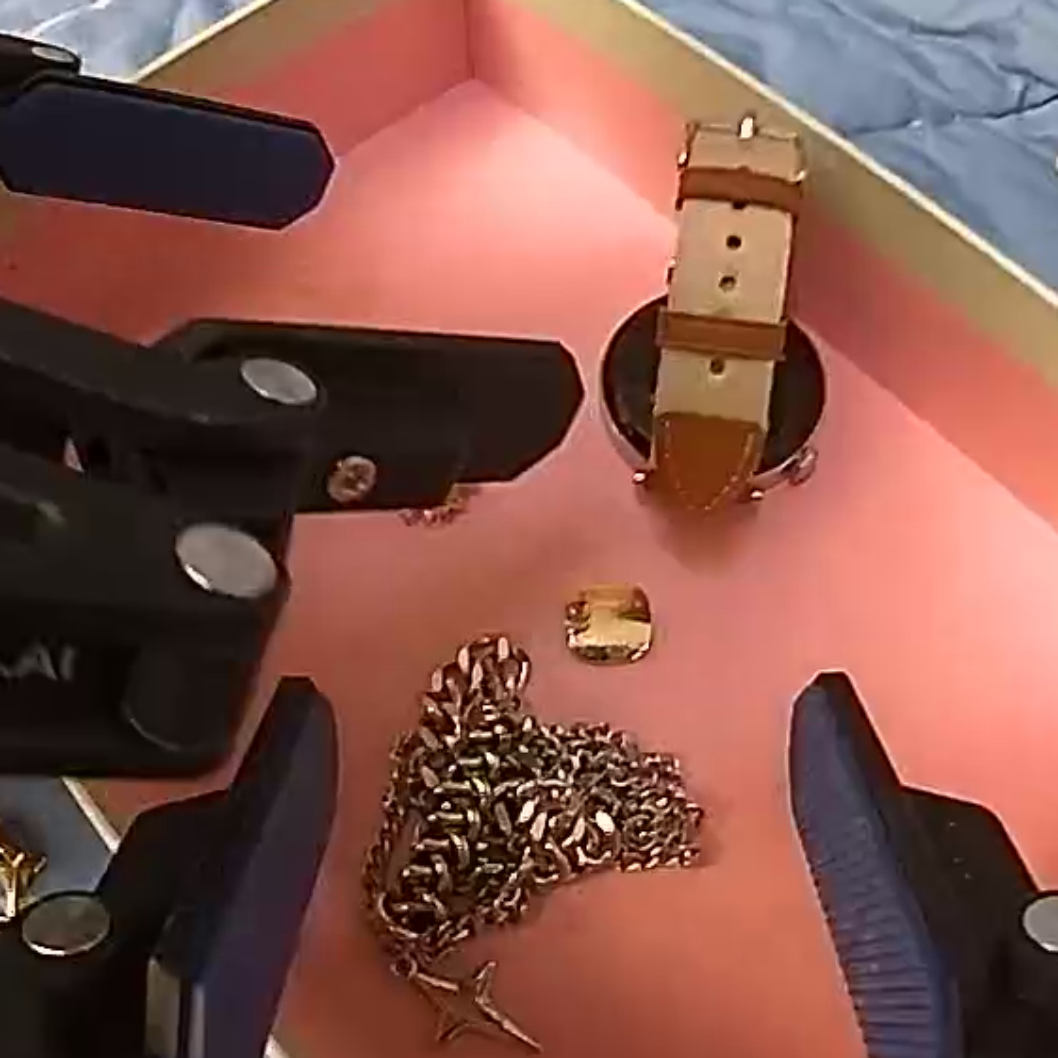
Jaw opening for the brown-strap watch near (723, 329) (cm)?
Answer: 1.7 centimeters
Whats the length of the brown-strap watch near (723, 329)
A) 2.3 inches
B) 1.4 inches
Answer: A) 2.3 inches
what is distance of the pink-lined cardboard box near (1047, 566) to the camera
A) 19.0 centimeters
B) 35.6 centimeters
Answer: A) 19.0 centimeters
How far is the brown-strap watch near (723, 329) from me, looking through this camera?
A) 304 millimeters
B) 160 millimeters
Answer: B) 160 millimeters
